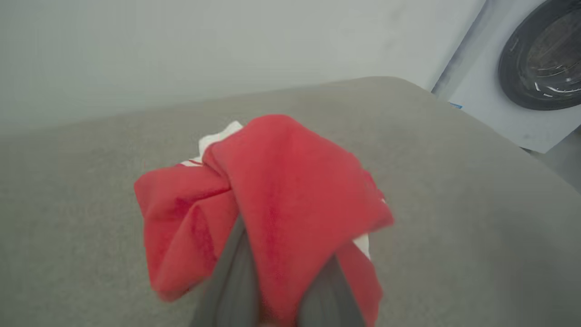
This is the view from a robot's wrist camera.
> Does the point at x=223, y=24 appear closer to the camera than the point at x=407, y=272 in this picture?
No
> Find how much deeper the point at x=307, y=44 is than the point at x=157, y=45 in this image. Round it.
16 centimeters
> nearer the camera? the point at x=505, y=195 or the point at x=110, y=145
The point at x=110, y=145
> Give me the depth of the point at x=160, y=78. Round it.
47 centimeters
